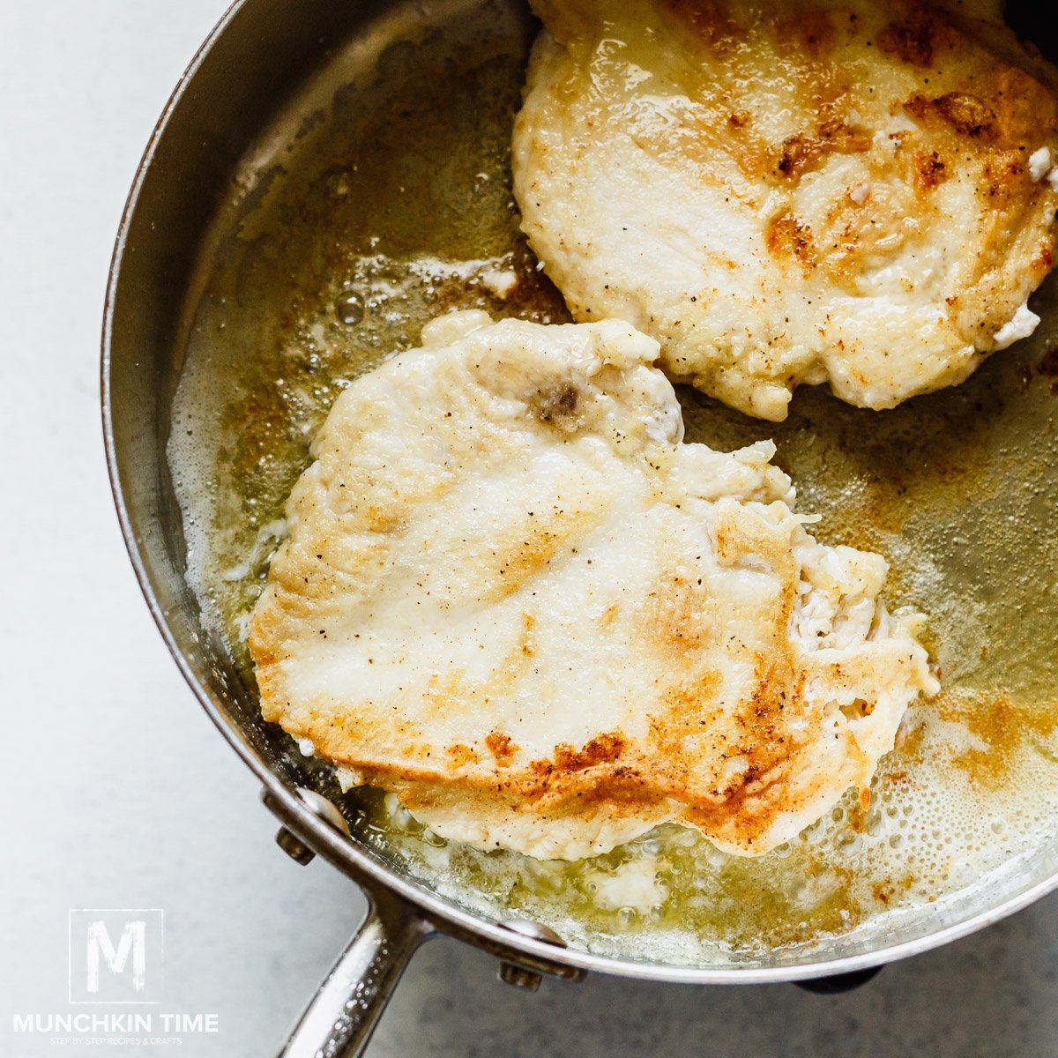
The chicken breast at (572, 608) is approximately 11.4 cm in width.
